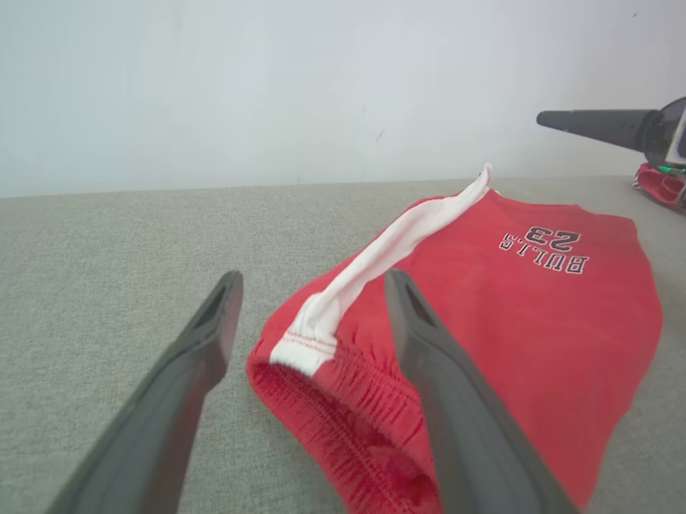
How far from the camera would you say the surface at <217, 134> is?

It's about 47.1 cm away.

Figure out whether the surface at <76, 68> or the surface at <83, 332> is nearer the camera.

The surface at <83, 332> is the nearer one.

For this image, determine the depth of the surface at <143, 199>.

I'd estimate 31.5 cm.

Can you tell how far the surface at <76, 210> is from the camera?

Approximately 28.2 cm.

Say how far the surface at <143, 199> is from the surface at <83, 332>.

About 17.0 cm, straight-line.

